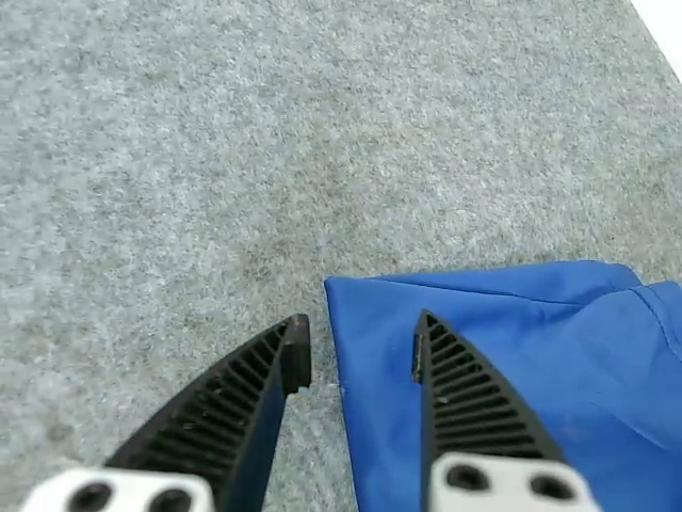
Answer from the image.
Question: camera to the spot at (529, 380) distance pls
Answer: 209 mm.

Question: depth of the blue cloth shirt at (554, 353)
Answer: 215 mm.

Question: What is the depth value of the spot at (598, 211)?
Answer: 297 mm.

